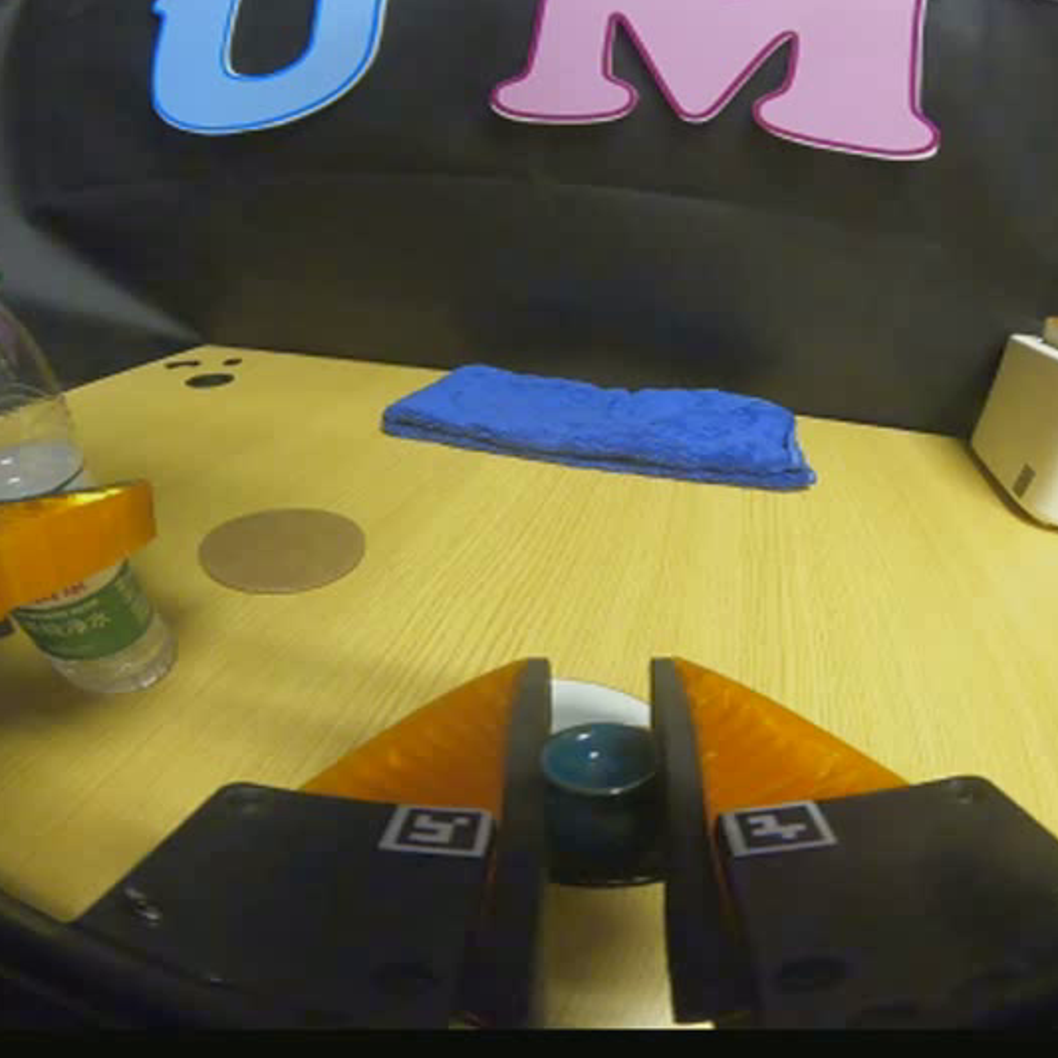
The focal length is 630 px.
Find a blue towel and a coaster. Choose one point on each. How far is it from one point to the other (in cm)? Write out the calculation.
Blue towel: at (701, 435), depth ≈ 53.9 cm
Coaster: at (286, 548), depth ≈ 35.0 cm
Offset in the image plane ≈ 29.0 cm
Depth offset = 53.9 − 35.0 = 18.9 cm
Straight-line distance = √(offset in the image plane² + depth offset²) = √(29.0² + 18.9²) = 34.6 cm
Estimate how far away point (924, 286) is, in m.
0.549
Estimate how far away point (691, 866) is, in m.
0.065
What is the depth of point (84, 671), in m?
0.190
